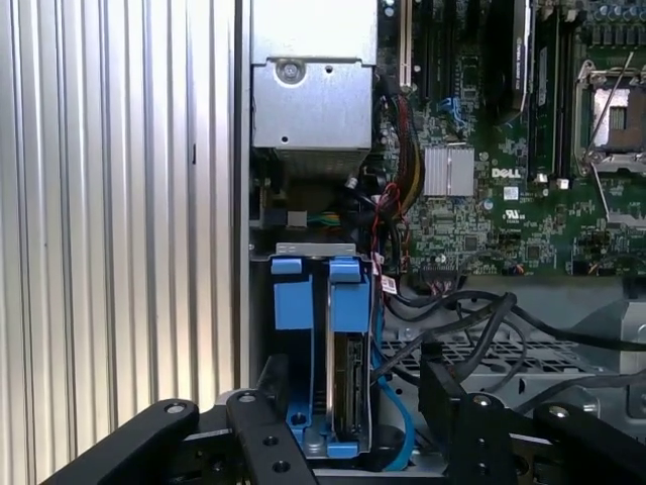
Who's closer to the camera, the power-supply box at (314, 100) or the motherboard at (505, 193)? Return JSON.
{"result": "power-supply box"}
Who's closer to the camera, pixel (588, 283) or the blue carrier at (293, 302)? Return JSON.
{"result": "blue carrier at (293, 302)"}
Who's closer to the camera, the disk at (350, 355) or pixel (205, 127)? Return JSON.
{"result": "disk at (350, 355)"}
Who's closer to the camera, pixel (237, 337) or pixel (319, 168)? Return JSON.
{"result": "pixel (319, 168)"}
How far away from the viewer does pixel (193, 368) sit in m? Return JSON.
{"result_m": 0.369}
How far from the camera would you say pixel (45, 349) is in m? Return JSON.
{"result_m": 0.363}
Can you tell how far pixel (214, 234) is from the camera in m? Return JSON.
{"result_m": 0.370}
